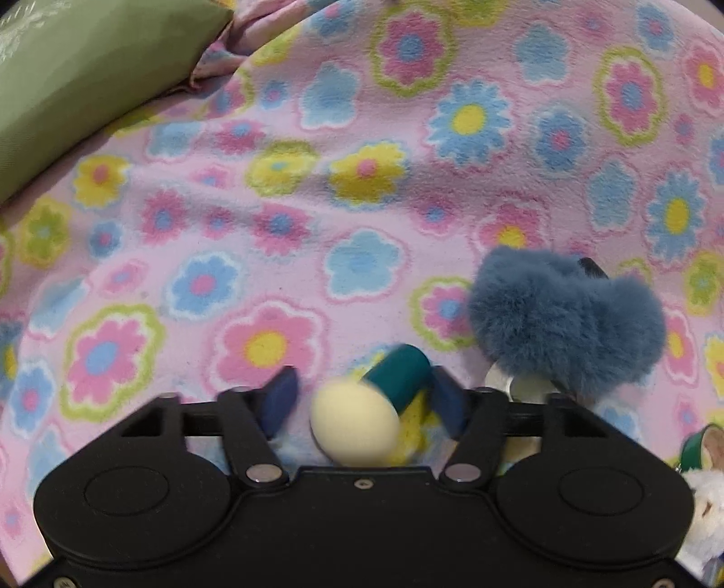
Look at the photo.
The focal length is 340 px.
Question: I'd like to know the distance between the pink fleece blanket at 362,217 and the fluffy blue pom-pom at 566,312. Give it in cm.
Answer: about 15.2 centimetres

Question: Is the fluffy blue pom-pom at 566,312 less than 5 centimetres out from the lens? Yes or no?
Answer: no

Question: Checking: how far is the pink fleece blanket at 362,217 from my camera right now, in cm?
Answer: about 23.0 centimetres

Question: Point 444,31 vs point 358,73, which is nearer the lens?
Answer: point 444,31

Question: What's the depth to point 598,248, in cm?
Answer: about 21.0 centimetres

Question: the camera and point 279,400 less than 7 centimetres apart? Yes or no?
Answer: no

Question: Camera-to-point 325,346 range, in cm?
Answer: about 17.3 centimetres

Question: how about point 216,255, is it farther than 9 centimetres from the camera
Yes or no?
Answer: yes

